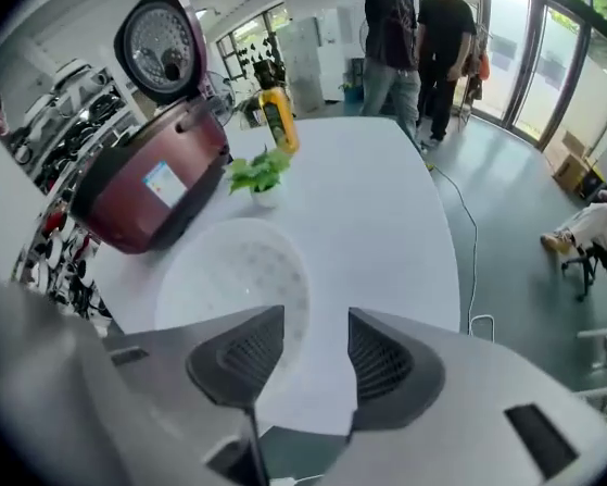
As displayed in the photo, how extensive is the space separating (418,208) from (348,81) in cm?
316.4

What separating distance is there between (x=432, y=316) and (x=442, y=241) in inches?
3.98

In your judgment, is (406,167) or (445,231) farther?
(406,167)

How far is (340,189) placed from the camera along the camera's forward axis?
0.859ft

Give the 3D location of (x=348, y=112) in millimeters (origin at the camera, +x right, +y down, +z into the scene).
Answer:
(665, -2019, 2041)

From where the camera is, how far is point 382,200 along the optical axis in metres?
0.232

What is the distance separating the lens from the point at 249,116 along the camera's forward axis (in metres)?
2.701

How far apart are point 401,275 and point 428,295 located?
0.040m

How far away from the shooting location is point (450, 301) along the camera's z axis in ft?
0.478

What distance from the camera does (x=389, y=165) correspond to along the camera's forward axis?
0.263 m

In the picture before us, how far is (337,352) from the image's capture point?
0.160 meters

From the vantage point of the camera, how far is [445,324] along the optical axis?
137 mm

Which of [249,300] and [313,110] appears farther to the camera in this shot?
[313,110]

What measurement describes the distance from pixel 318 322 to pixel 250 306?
0.315 ft

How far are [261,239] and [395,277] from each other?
0.192 meters

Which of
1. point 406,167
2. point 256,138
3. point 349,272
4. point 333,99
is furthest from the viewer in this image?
point 333,99

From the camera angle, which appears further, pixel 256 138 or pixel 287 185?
pixel 256 138

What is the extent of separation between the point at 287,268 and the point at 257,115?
12.149ft

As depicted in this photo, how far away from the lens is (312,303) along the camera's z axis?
0.192 m

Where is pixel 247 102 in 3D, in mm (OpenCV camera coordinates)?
(-1178, -2737, 2535)

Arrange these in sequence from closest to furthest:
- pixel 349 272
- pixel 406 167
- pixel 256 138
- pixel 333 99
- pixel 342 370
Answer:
pixel 342 370 → pixel 349 272 → pixel 406 167 → pixel 256 138 → pixel 333 99

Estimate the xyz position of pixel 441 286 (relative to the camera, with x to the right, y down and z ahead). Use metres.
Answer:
(0.163, 0.055, 0.156)

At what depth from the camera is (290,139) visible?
31.7 centimetres
